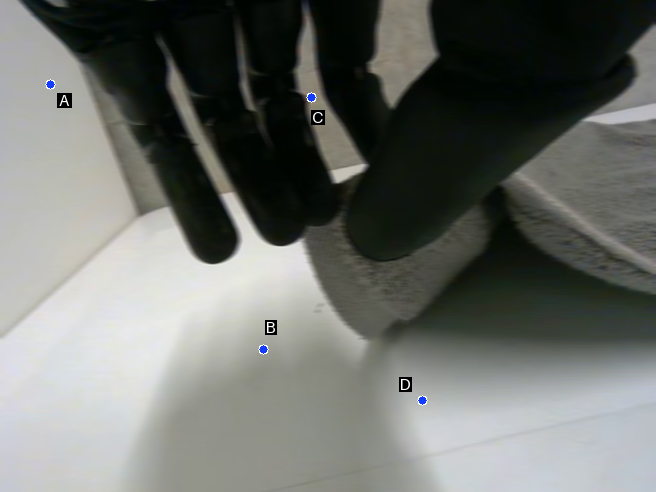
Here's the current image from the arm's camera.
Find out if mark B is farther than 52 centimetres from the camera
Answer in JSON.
{"estimate": false}
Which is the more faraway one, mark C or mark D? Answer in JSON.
{"estimate": "mark C"}
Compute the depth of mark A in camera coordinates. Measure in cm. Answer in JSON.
{"estimate_cm": 46.6}
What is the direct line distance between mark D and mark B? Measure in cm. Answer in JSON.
{"estimate_cm": 9.6}
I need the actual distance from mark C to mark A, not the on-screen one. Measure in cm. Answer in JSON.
{"estimate_cm": 33.1}
